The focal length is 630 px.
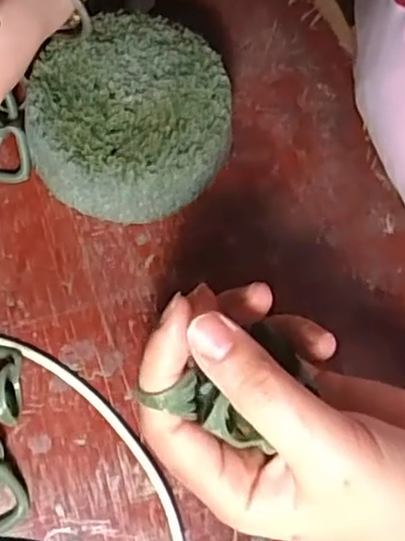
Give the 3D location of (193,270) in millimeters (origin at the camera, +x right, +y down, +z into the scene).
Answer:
(-5, -1, 334)

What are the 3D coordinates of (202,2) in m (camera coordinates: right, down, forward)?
(0.001, -0.168, 0.379)

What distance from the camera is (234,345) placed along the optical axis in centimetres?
22.1

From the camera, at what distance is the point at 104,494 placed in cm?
29.7

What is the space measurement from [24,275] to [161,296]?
70 mm

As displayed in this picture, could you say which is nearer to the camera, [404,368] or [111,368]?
[111,368]

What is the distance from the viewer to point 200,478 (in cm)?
24.5

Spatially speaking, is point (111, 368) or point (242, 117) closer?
point (111, 368)

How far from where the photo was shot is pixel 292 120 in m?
0.360

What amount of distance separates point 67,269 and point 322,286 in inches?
5.14

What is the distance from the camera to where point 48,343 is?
30.9 centimetres

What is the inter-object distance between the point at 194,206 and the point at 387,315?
0.358 ft

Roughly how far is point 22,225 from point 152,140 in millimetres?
84

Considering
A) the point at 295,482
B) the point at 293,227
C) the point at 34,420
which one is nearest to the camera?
the point at 295,482

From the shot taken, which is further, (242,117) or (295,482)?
(242,117)

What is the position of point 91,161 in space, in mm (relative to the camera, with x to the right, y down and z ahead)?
(-53, -51, 291)

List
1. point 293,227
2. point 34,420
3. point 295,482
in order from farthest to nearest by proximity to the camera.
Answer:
point 293,227, point 34,420, point 295,482

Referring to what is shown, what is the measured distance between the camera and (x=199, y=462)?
244 millimetres

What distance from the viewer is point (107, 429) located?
304 mm

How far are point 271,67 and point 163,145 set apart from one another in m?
0.111

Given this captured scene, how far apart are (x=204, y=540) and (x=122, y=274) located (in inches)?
4.76

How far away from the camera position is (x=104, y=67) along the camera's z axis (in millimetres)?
302

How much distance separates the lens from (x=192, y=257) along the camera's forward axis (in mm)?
334
